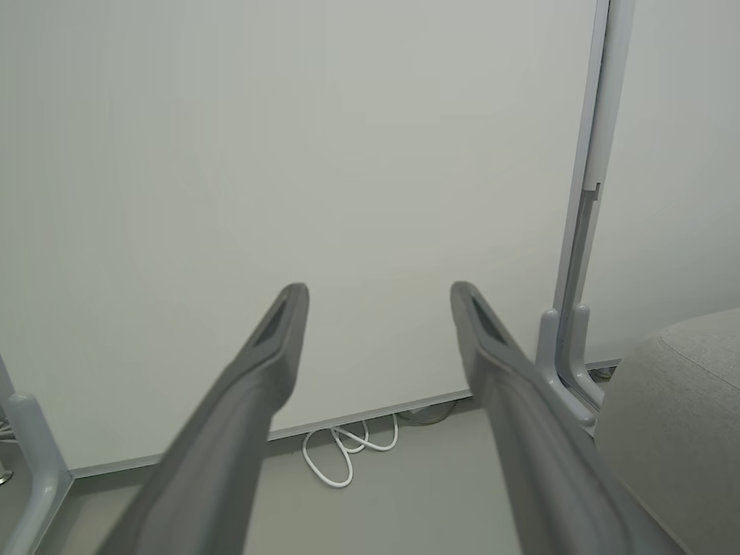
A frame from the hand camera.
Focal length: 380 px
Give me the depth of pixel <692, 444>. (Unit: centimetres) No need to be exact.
Approximately 42 cm

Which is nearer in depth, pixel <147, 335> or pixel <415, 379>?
Pixel <147, 335>

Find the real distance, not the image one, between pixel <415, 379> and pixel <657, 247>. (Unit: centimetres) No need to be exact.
Approximately 60 cm

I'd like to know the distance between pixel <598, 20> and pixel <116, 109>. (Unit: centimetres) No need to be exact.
Approximately 75 cm

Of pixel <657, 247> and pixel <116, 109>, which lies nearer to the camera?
Pixel <116, 109>

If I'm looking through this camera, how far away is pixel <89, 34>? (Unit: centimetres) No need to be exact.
Approximately 45 cm

